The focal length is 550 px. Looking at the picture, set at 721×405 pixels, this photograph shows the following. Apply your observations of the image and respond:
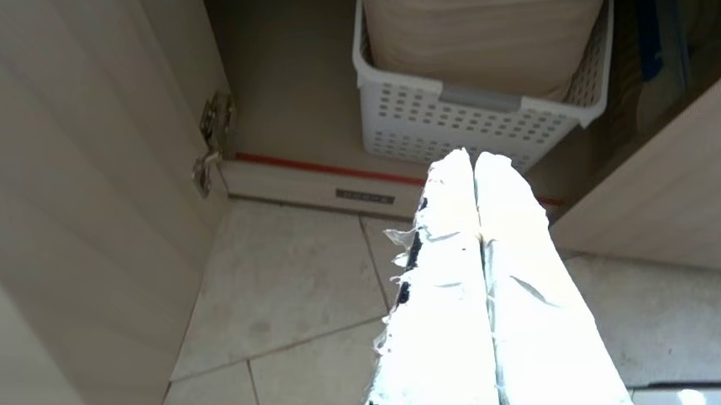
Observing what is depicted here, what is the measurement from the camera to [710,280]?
2.483 feet

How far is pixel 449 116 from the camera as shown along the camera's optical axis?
22.78 inches

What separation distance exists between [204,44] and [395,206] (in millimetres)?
291

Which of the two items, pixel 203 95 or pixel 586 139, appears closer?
pixel 203 95

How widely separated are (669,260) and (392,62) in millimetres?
480

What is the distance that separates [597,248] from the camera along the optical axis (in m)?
0.695

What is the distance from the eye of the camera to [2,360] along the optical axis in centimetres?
33.6

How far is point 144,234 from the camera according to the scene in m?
0.486

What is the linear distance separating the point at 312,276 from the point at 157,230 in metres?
0.264

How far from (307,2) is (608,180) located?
1.697ft

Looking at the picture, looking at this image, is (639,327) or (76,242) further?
(639,327)

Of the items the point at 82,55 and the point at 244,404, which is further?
the point at 244,404

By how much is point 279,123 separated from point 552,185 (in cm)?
37.2

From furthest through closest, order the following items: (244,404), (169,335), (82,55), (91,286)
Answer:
1. (244,404)
2. (169,335)
3. (91,286)
4. (82,55)

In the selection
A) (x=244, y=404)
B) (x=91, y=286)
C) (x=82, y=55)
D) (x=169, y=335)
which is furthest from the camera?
(x=244, y=404)

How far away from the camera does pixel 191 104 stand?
1.772 feet

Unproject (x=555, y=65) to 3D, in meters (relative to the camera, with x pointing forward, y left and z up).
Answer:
(0.549, -0.204, 0.143)

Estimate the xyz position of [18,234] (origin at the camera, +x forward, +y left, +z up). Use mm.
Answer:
(323, 188, -18)

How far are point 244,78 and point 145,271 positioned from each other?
13.26 inches

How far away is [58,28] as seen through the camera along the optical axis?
1.041 feet

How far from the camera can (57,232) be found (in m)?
0.359

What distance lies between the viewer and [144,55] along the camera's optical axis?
419mm

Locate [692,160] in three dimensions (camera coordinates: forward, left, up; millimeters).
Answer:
(442, -290, 37)
